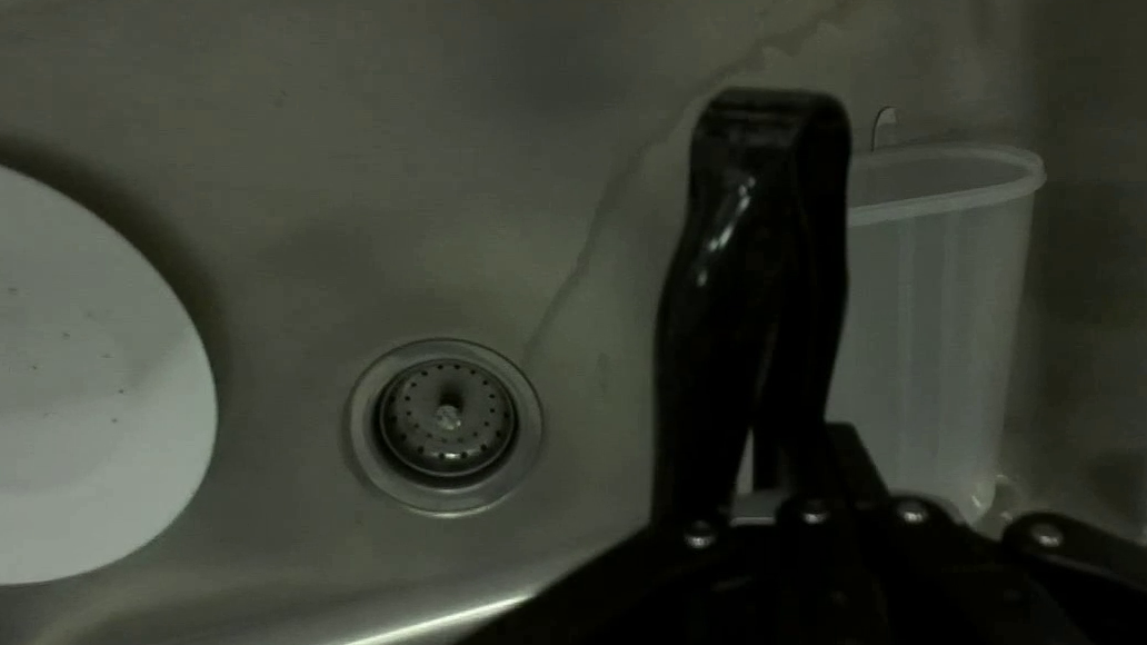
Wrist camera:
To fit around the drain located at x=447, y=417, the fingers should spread 11.0 cm.
